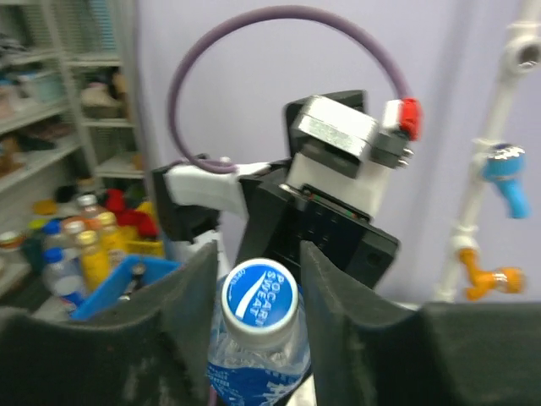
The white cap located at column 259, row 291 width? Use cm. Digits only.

2.8

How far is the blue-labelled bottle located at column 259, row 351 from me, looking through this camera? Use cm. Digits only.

13.2

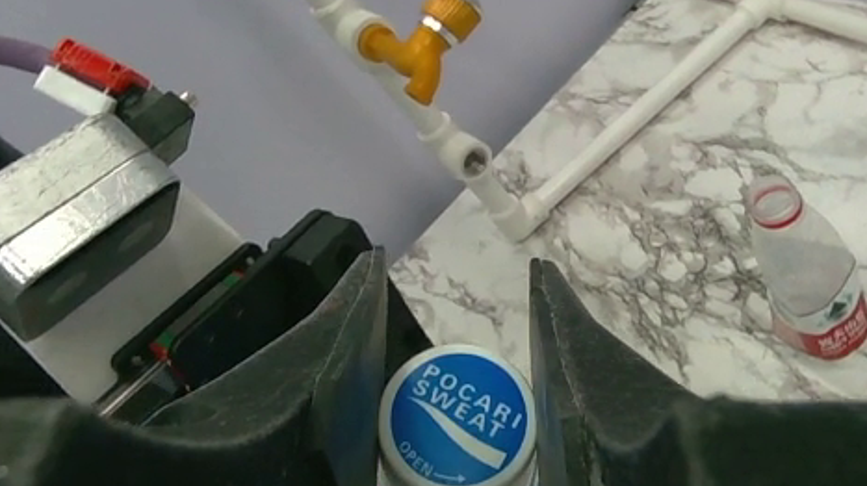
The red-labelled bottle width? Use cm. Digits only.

5.9

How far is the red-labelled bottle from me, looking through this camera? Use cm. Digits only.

45.1

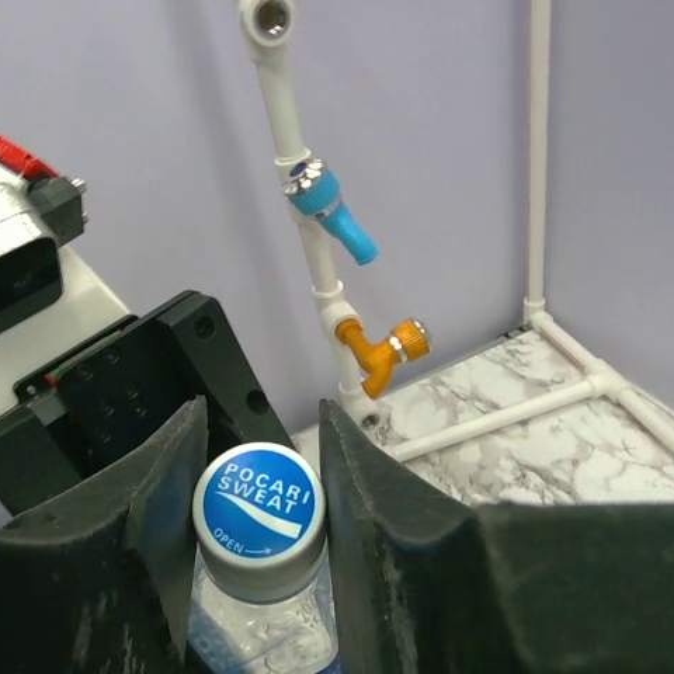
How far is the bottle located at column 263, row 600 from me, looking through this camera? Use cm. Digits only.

11.9

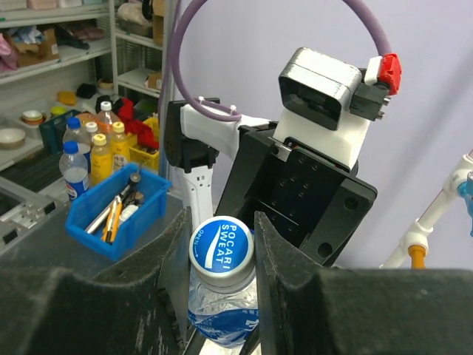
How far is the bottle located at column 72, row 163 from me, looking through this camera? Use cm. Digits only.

70.1

